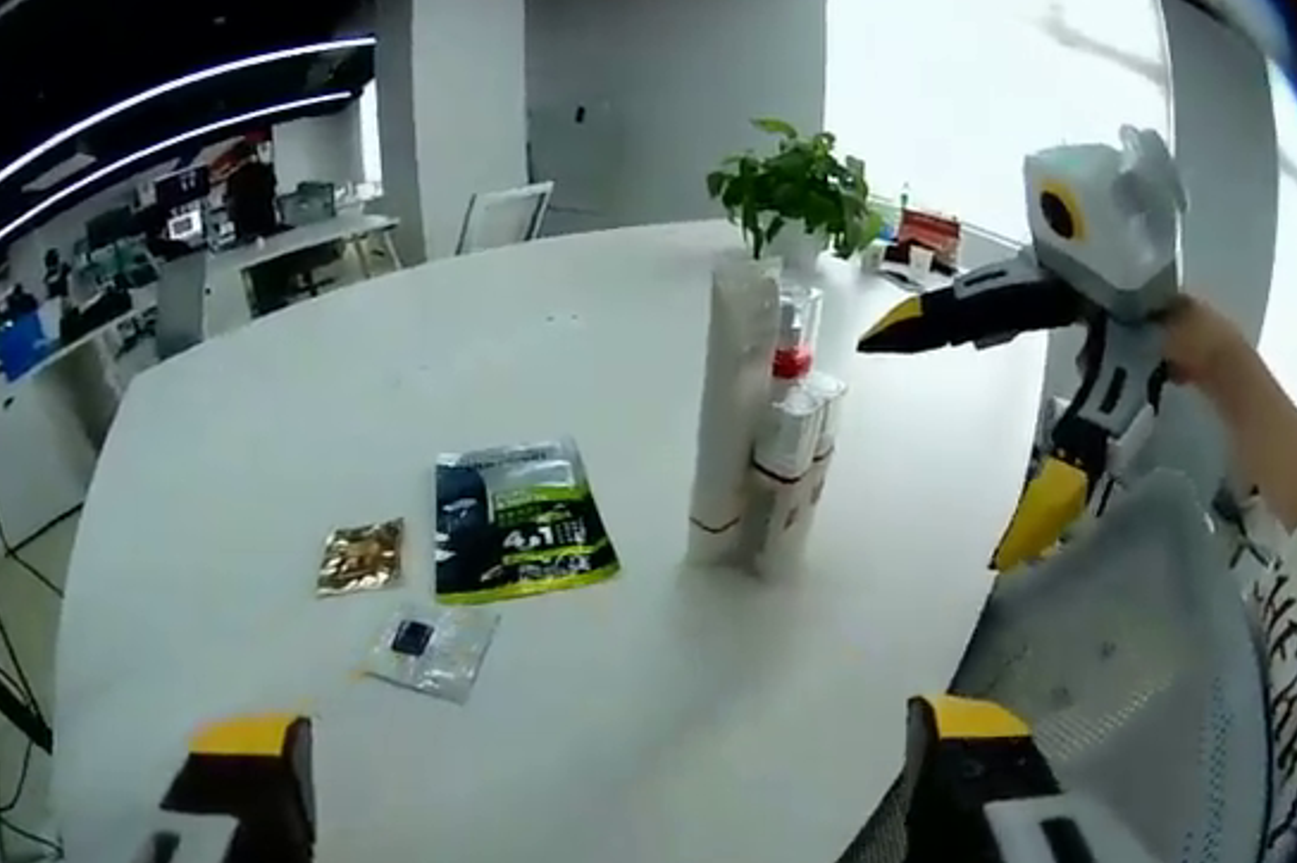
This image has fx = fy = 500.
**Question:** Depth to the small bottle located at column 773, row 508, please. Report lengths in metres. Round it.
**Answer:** 0.27 m.

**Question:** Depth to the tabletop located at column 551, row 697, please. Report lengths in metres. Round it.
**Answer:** 0.24 m.

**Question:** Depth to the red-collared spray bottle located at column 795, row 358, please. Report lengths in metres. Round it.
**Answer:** 0.27 m.

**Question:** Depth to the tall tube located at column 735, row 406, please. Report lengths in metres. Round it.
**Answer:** 0.25 m.

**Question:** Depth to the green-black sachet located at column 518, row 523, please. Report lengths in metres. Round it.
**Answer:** 0.35 m.

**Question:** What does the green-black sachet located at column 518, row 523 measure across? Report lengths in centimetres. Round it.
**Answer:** 12 cm.

